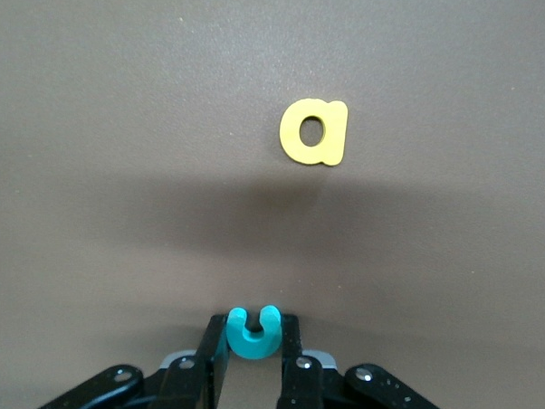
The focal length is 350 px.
Find the distance between pixel column 130, row 113 and the camera. Measure in m.
=> about 0.137 m
How far is it from pixel column 234, row 14 over to pixel column 115, row 371, in m?
=> about 0.130 m
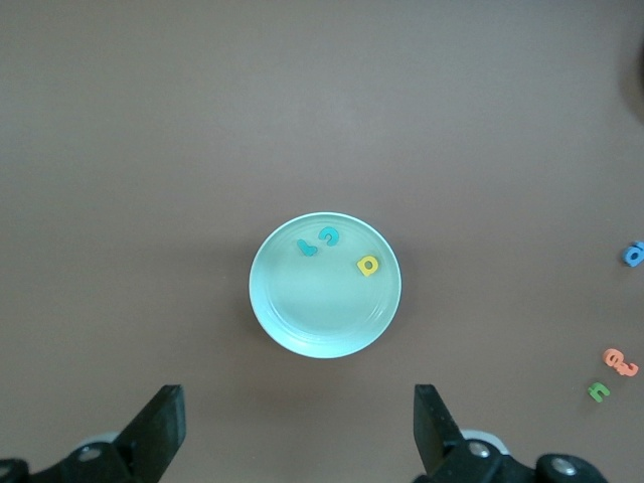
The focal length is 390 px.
Find the distance between pixel column 359, row 378 and the camera. Measure in m.
=> about 0.559 m
How far is it from pixel column 485, row 287 over to pixel column 365, row 210, in m?
=> about 0.199 m
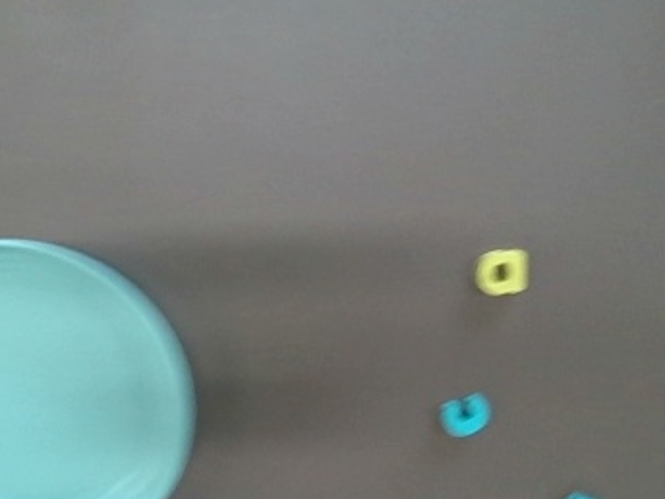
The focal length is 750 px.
Find the distance between pixel column 445, row 134 and the camera. Measure in m.
=> about 0.432 m
How far is it from pixel column 486, row 113 over to pixel column 145, row 18, in m?
=> about 0.193 m
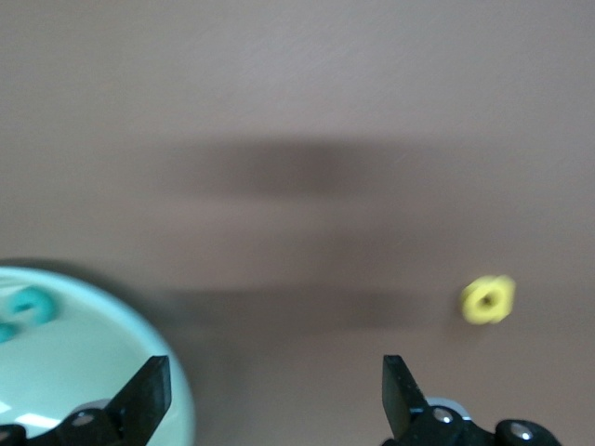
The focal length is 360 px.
Find the distance between pixel column 77, row 160 and the camera. Measure in m.
=> about 0.196 m
How far is it from pixel column 366, row 89 over to pixel column 257, row 431, in m?
=> about 0.237 m
